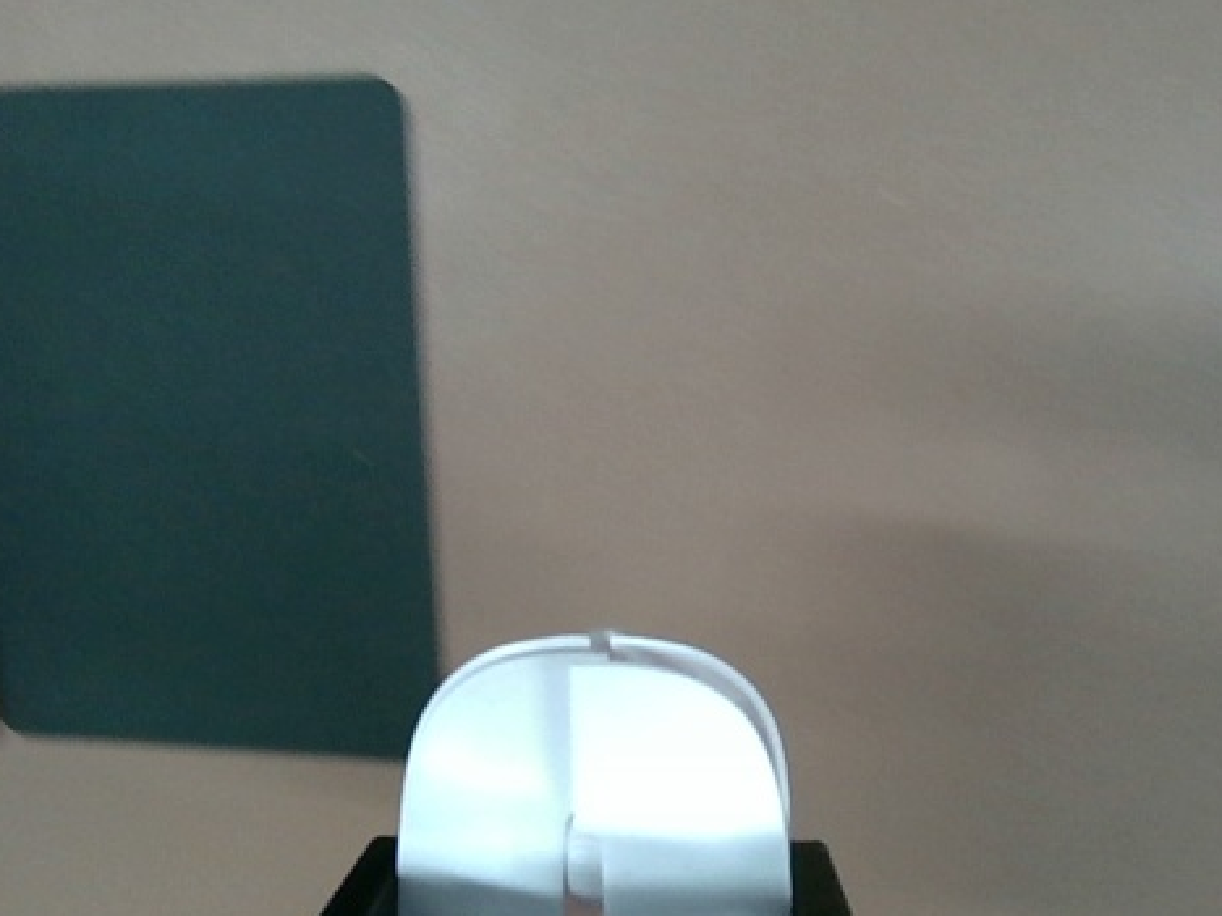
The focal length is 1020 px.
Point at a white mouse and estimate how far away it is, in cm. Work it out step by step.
Position in the image: (595, 796)
Opposite edges: (399, 895), (788, 895)
Size in pixels = 788 − 399 = 389 px
True size ≈ 5.2 cm
Distance from the camera = focal length × true size ÷ size in pixels = 1020 × 5.2 ÷ 389 = 13.6 cm
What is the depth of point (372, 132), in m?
0.279
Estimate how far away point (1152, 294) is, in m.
0.265
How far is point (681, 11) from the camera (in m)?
0.262
